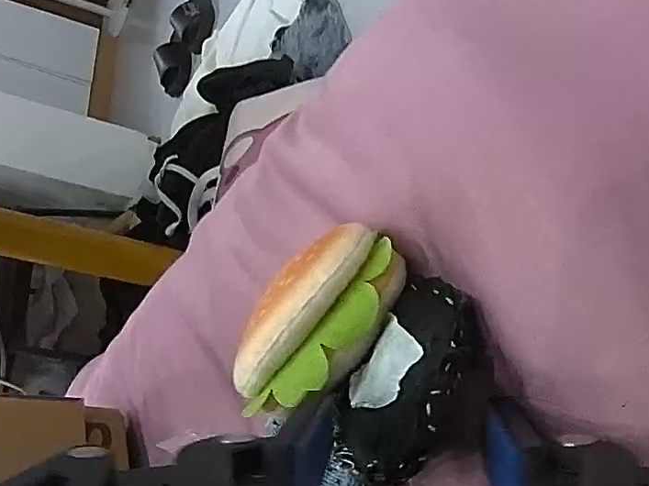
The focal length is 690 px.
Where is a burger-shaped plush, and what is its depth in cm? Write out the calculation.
Location: (319, 316)
Edges: (264, 409), (371, 229)
Size in pixels = sqrt((371 - 264)^2 + (409 - 229)^2) = 209 px
Actual size ≈ 5.7 cm
Distance from the camera = focal length * actual size / size in pixels = 690 * 5.7 / 209 = 18.8 cm
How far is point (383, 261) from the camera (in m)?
0.180
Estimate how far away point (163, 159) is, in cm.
127.4
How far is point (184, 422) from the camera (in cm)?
29.1
